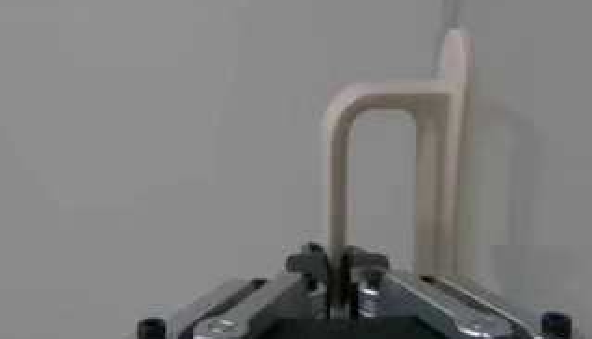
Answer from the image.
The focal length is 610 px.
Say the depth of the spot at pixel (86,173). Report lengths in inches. about 22.4 in
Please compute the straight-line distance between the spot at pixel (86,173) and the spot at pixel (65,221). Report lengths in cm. about 5.5 cm
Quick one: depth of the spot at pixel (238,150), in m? about 0.545 m
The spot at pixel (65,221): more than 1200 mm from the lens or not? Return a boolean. false
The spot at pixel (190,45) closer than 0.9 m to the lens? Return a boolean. true
